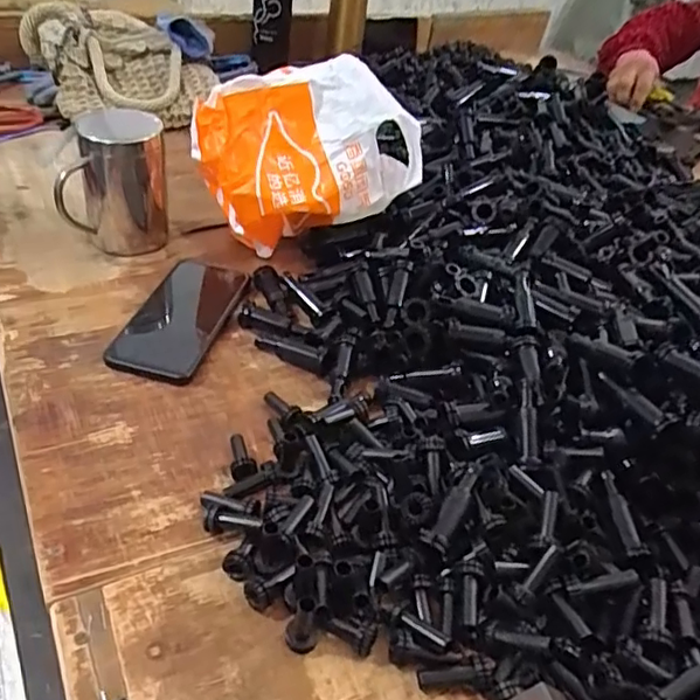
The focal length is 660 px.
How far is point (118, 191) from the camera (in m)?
0.611
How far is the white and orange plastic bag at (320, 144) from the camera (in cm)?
64.2
